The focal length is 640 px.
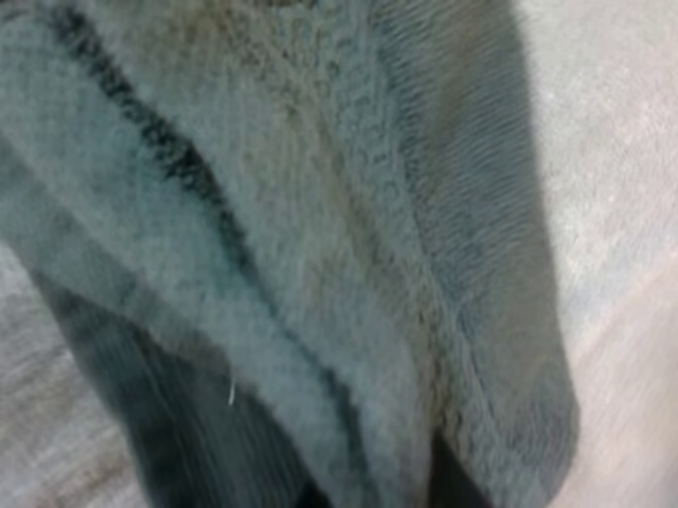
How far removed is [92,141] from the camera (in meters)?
0.104

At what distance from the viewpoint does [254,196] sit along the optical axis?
11.5 cm

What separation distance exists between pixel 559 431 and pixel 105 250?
133 mm

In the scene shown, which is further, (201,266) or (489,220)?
(489,220)

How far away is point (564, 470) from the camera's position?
0.601 feet

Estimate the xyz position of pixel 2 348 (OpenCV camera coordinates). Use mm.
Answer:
(-56, 13, 103)

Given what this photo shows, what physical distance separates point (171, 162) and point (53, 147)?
18mm

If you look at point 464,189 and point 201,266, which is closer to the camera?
point 201,266

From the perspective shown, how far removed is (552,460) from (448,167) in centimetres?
8.9

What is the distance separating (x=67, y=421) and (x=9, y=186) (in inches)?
1.57

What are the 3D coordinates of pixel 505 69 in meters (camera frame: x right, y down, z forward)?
(0.037, -0.048, 0.158)

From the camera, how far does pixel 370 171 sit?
0.438ft

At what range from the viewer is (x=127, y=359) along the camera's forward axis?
115mm

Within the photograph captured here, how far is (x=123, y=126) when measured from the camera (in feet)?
0.350

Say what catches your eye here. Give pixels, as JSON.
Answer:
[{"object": "towel", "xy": [319, 243]}]

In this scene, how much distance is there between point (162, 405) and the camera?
0.118 metres

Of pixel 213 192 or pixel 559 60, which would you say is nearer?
pixel 213 192

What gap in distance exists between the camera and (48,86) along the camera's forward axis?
101 millimetres
